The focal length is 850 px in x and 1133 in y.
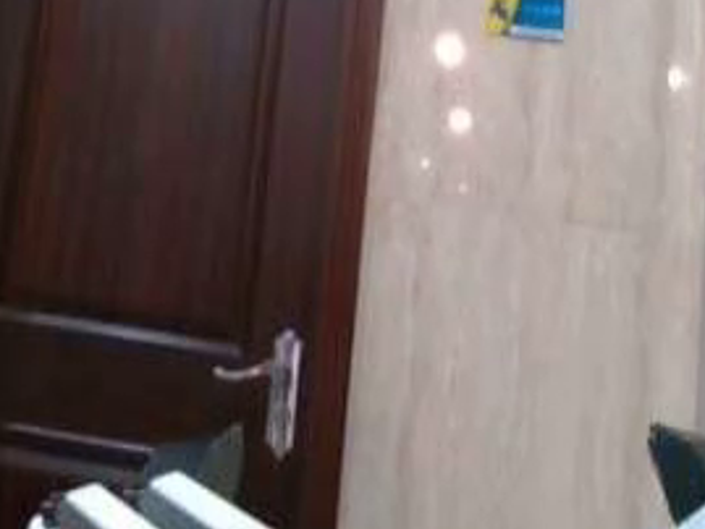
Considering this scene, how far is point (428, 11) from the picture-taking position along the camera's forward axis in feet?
4.12

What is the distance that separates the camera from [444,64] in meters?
1.25

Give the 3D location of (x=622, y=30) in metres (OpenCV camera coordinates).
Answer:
(0.401, -0.262, 1.222)

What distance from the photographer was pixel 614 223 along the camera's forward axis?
1198mm

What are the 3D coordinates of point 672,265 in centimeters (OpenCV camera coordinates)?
(45.4, 0.1, 118.5)

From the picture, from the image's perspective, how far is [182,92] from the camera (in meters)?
1.38

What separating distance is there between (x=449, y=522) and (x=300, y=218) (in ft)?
1.37

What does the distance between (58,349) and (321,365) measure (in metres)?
0.45

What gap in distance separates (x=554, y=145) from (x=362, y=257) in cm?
30.5

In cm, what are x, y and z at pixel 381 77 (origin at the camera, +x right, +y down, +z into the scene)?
(4.2, -21.2, 125.4)

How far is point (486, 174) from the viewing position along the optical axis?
1225mm

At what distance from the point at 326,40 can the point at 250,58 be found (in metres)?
0.13

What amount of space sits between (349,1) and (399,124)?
0.16 metres

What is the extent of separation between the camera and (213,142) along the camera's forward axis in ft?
4.49

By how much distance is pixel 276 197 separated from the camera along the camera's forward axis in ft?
4.43

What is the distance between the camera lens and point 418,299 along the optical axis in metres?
1.22

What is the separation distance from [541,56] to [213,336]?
1.953 feet

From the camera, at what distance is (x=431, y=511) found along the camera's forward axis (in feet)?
3.90

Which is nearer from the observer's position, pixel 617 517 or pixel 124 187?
pixel 617 517
